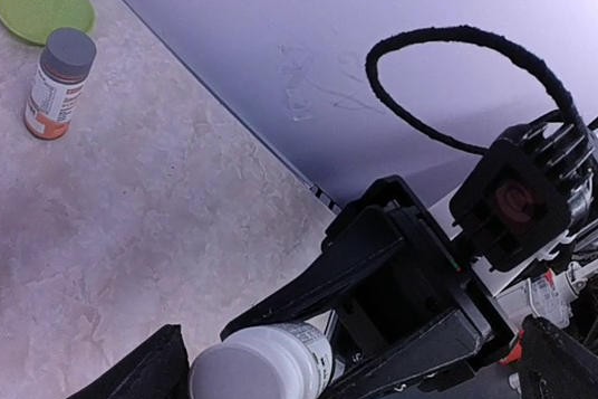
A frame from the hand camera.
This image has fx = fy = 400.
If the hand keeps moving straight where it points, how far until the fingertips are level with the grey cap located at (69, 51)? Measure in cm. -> 22.8 cm.
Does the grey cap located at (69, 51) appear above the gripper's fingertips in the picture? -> Yep.
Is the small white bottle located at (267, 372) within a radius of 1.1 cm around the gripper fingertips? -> Nope.
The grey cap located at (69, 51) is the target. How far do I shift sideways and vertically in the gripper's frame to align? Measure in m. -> Left by 0.246 m / up by 0.044 m.
